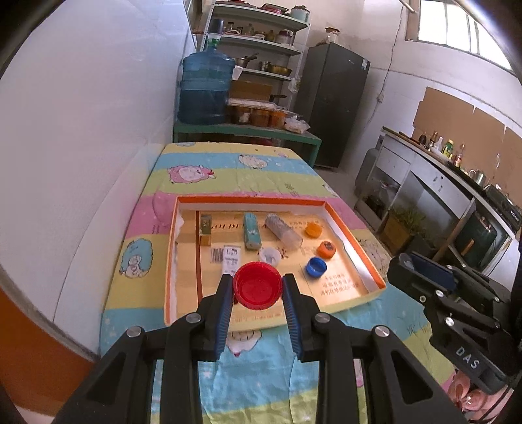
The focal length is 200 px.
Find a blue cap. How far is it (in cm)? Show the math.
Position in the image: (315, 266)
Edge pixels: (309, 278), (321, 258)
Apparent size = sqrt((321 - 309)^2 + (278 - 258)^2) = 23 px
Real size: about 3.5 cm
Depth = focal length * real size / apparent size = 200 * 3.5 / 23 = 30.4 cm
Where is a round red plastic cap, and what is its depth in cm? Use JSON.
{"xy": [258, 284], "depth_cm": 12.5}
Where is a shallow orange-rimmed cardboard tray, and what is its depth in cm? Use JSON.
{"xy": [356, 243], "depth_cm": 32.2}
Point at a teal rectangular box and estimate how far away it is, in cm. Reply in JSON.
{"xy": [252, 231], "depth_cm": 31.5}
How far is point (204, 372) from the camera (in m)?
0.159
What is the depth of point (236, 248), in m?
0.281
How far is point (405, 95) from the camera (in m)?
1.265
